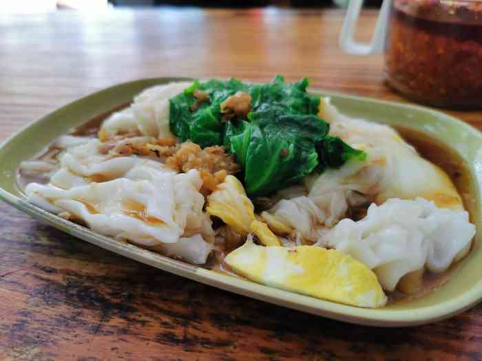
<question>which one is more distant the green leafy vegetable at <262, 130> or the yellow omelette slice at <310, 273>
Tell me briefly.</question>
<answer>The green leafy vegetable is deeper.</answer>
<question>which one is more distant pixel <117, 213> or pixel <461, 80>
Tell me briefly.</question>
<answer>Pixel <461, 80> is deeper.</answer>
<question>which one is more distant pixel <151, 275> or pixel <458, 93>
Tell me briefly.</question>
<answer>Pixel <458, 93> is deeper.</answer>
<question>What's the spatial distance between the yellow omelette slice at <310, 273> and the green leafy vegetable at <262, 130> (centimetres)? Round it. Tell me briefly.</question>
<answer>Looks like 9 centimeters.</answer>
